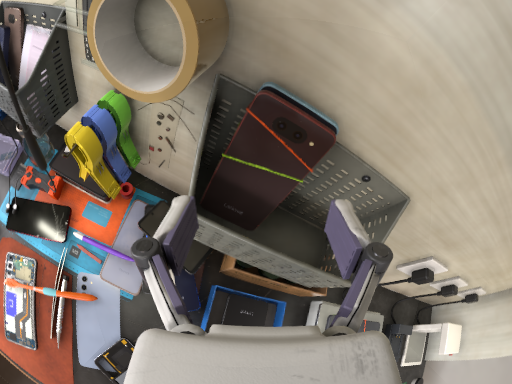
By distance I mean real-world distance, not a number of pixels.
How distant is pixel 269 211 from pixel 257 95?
125 millimetres

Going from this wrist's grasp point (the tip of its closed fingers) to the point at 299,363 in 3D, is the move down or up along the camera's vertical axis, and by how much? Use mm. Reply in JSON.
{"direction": "down", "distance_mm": 24}

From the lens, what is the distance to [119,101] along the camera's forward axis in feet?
0.660

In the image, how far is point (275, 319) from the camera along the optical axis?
1.166 ft

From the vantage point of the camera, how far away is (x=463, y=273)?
31.0 centimetres

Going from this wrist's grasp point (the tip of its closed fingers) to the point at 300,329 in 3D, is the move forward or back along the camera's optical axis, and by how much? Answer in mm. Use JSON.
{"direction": "back", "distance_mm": 81}

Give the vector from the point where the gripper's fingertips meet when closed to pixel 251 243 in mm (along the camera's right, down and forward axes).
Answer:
(-8, 25, 40)

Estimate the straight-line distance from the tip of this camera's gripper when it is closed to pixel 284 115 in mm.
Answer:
81

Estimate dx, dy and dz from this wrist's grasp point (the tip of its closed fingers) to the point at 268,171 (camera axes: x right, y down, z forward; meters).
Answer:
(0.007, -0.035, 0.067)

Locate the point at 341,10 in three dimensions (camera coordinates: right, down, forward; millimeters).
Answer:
(53, -112, 98)

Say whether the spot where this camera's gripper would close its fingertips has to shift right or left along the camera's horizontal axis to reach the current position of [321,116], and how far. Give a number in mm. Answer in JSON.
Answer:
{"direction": "right", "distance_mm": 48}

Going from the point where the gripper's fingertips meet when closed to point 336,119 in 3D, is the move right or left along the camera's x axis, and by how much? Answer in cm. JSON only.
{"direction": "right", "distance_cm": 6.2}

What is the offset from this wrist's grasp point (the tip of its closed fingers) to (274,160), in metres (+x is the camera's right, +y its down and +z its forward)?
(0.012, -0.044, 0.058)

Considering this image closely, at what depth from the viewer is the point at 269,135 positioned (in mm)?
177

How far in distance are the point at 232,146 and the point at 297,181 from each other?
67 millimetres

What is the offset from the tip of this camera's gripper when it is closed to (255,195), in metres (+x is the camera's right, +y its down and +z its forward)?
(-0.005, -0.013, 0.091)

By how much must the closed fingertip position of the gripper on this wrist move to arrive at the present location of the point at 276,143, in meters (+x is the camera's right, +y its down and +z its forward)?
(0.013, -0.056, 0.045)

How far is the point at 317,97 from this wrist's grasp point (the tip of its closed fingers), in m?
0.103

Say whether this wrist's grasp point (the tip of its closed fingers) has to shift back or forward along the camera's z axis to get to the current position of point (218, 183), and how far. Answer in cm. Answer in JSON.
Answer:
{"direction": "forward", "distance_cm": 9.0}

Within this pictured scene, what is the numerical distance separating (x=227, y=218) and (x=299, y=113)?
0.153 m
